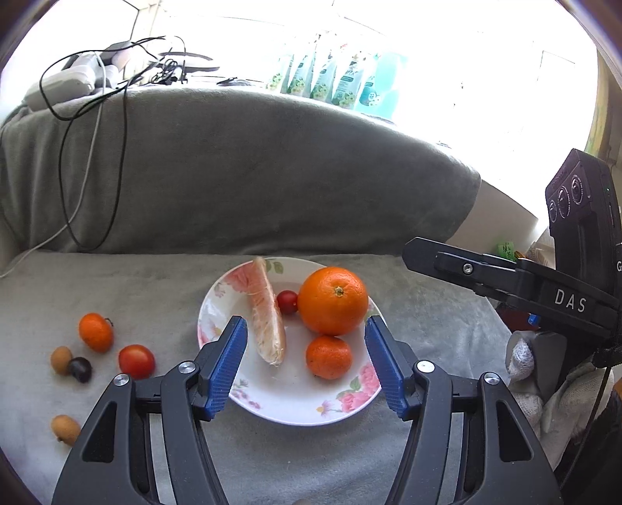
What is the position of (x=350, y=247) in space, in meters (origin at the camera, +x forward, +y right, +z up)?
(0.370, 0.068, 0.017)

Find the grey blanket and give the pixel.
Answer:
[156,295]

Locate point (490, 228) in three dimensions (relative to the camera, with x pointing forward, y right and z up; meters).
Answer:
(0.507, 0.499, 0.082)

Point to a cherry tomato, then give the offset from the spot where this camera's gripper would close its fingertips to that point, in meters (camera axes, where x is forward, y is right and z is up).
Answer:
(287, 301), offset (0.102, -0.019, -0.008)

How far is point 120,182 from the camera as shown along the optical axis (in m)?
0.200

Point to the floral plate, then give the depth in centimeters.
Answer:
(218, 311), 20.0 centimeters

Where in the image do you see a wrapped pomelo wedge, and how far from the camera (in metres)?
(268, 315), 0.197 metres

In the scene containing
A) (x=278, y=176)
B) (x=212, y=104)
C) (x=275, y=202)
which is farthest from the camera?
(x=275, y=202)

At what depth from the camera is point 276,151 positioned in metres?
0.244

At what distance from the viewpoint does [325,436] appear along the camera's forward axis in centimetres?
15.7

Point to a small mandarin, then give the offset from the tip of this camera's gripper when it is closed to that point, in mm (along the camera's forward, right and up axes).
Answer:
(329,357), offset (53, 19, -47)

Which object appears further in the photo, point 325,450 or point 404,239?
point 404,239

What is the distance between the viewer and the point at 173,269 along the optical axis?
0.248 m

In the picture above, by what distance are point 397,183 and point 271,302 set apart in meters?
0.249

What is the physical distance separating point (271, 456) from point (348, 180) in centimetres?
31.0

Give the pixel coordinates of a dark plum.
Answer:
(80, 369)

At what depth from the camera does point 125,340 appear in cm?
16.7

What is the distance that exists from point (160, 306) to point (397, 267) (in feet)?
1.109

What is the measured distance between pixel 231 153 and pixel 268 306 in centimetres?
16.3

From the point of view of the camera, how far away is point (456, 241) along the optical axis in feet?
1.625

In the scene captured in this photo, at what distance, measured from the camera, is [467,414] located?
5.7 cm

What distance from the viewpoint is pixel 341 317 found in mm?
191

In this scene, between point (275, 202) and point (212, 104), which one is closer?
point (212, 104)
